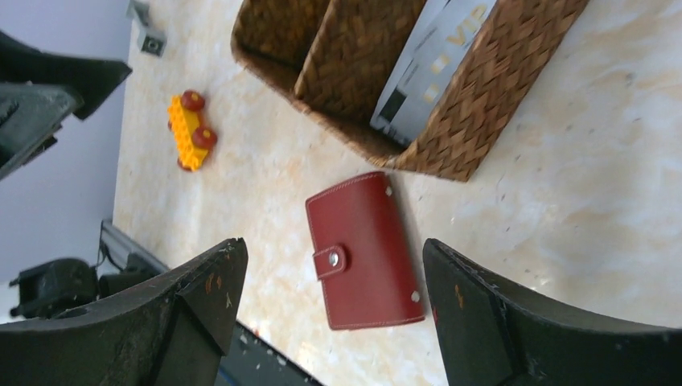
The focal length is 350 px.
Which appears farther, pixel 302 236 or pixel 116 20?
pixel 116 20

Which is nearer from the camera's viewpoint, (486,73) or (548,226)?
(486,73)

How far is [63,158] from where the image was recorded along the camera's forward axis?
2.218ft

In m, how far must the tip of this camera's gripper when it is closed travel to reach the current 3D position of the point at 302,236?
0.173

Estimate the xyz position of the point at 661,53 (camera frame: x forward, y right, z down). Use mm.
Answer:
(158, 147, -65)

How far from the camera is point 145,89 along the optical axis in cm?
61.1

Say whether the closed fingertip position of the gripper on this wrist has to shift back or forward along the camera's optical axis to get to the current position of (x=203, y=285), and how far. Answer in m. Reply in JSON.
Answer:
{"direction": "back", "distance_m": 0.047}

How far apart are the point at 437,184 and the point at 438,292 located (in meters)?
0.117

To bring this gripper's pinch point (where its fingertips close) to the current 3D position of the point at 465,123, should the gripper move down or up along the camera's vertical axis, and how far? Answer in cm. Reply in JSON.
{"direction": "up", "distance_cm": 5.5}

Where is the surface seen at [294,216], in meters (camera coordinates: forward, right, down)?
(0.326, -0.044, 0.020)

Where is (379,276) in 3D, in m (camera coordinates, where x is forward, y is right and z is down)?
(0.233, 0.025, 0.054)

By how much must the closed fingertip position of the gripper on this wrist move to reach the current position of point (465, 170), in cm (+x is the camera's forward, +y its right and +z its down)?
(5.6, 7.7, -3.5)

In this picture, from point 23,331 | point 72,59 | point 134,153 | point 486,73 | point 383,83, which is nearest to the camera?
point 23,331

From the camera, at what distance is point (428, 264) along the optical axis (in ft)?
0.462

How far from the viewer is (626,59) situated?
166 mm

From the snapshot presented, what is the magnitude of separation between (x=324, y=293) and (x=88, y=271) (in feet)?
1.265

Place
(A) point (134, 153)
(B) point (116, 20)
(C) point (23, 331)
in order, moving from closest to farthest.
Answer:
(C) point (23, 331), (A) point (134, 153), (B) point (116, 20)

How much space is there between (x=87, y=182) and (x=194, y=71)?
420 mm

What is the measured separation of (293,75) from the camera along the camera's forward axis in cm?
28.4

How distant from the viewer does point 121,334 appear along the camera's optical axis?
64mm

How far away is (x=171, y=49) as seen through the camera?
538 millimetres

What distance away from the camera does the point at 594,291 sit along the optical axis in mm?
172

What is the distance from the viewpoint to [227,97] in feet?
1.371

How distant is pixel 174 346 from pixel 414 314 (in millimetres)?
168

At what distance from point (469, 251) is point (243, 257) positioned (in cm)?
13.9

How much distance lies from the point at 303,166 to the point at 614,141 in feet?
0.747

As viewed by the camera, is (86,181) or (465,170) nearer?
(465,170)
